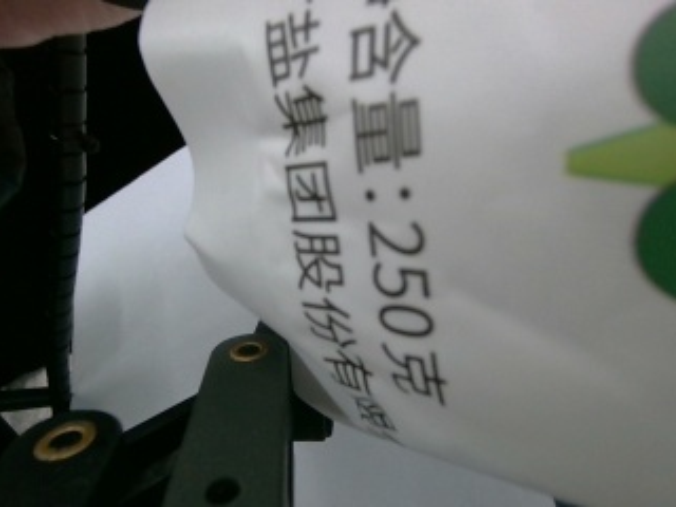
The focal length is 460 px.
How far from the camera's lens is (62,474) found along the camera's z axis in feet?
0.20

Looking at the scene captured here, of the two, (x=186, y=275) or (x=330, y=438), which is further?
(x=186, y=275)

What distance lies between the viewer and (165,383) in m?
0.22

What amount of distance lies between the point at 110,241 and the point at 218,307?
14.7cm

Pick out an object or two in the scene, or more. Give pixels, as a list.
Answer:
- bag (503,212)

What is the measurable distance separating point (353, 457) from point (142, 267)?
20.1 centimetres

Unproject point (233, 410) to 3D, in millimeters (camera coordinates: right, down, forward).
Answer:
(-16, 24, 70)

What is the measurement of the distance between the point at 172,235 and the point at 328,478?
204 mm

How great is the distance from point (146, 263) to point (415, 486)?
22.4cm

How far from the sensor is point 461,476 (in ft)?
0.45

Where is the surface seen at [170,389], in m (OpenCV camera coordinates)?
(-0.077, 0.063, 0.215)

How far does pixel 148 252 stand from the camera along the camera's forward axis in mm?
305

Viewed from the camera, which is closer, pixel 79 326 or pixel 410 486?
pixel 410 486

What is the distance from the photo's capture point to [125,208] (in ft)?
1.20

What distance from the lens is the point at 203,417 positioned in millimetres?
68

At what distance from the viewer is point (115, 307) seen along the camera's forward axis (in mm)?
281

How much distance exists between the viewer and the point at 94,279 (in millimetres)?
313
